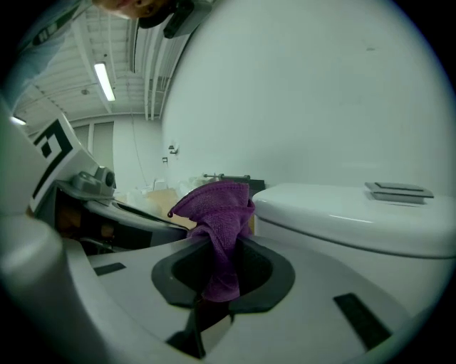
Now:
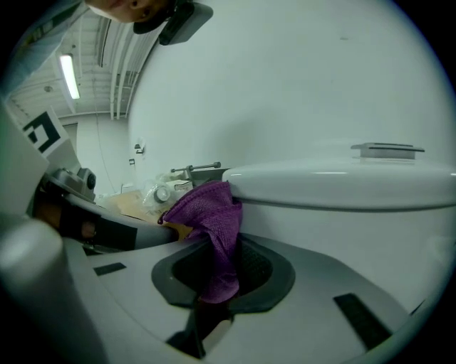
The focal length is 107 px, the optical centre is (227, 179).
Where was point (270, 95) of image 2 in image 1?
[299, 113]
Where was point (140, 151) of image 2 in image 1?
[174, 151]
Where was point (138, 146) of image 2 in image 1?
[172, 147]
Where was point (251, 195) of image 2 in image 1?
[271, 219]
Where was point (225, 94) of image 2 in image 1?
[256, 109]
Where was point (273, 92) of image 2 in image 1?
[302, 110]
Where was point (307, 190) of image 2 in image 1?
[308, 223]
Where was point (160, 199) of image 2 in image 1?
hidden
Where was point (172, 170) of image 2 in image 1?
[205, 175]
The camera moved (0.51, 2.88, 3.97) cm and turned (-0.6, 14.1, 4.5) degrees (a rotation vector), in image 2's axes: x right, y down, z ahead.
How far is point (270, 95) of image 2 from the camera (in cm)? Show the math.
Same point in image 1: (299, 113)
Lens distortion: too large to triangulate
Depth ≈ 23.8 cm
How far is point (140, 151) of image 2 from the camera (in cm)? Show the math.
Same point in image 1: (174, 151)
Lens distortion: too large to triangulate
Depth ≈ 114.4 cm
